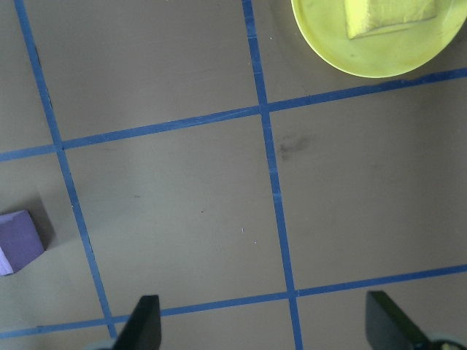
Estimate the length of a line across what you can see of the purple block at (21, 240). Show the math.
Actual size ≈ 6.9 cm
Opposite edges: (21, 211), (21, 268)
Size in pixels = 268 − 211 = 57 px
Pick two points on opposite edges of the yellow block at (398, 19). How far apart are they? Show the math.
Actual size ≈ 7.8 cm
Opposite edges: (346, 19), (428, 19)
Size in pixels = 428 − 346 = 82 px
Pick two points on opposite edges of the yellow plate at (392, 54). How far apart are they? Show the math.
Actual size ≈ 15.1 cm
Opposite edges: (305, 39), (452, 39)
Size in pixels = 452 − 305 = 147 px
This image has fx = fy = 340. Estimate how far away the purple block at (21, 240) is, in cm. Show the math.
Distance = focal length × actual size ÷ size in pixels = 340 × 6.9 ÷ 57 = 41.2 cm
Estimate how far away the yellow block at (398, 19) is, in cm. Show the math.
Distance = focal length × actual size ÷ size in pixels = 340 × 7.8 ÷ 82 = 32.3 cm
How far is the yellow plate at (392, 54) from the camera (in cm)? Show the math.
Distance = focal length × actual size ÷ size in pixels = 340 × 15.1 ÷ 147 = 34.9 cm
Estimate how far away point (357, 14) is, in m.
0.325
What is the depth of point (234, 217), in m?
0.417
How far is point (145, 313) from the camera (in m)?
0.127
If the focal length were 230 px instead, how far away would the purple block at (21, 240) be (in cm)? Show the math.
Distance = focal length × actual size ÷ size in pixels = 230 × 6.9 ÷ 57 = 27.8 cm
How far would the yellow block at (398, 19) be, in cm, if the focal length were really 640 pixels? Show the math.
Distance = focal length × actual size ÷ size in pixels = 640 × 7.8 ÷ 82 = 60.9 cm
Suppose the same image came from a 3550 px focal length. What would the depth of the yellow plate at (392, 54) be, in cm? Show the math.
Distance = focal length × actual size ÷ size in pixels = 3550 × 15.1 ÷ 147 = 364.7 cm
